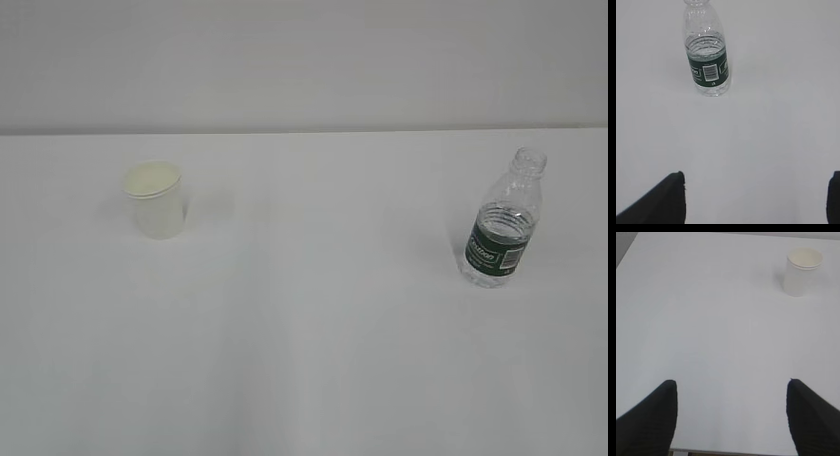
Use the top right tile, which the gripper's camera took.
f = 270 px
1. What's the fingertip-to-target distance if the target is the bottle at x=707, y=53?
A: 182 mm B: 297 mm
B: 297 mm
